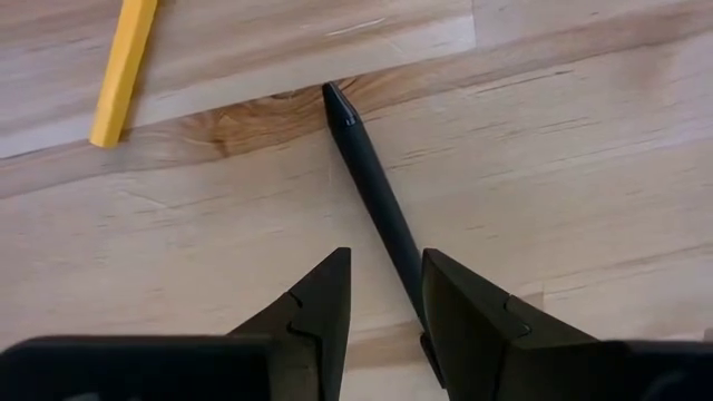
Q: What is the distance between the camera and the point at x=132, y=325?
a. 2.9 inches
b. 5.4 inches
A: b
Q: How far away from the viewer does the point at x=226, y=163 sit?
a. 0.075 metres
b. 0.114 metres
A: b
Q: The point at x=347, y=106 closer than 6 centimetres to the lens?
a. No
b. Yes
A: a
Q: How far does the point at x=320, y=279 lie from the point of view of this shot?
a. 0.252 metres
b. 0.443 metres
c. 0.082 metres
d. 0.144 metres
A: c
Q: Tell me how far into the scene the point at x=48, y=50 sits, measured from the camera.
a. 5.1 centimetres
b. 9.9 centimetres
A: b
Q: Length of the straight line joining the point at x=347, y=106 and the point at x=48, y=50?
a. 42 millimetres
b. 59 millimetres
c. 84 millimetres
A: c
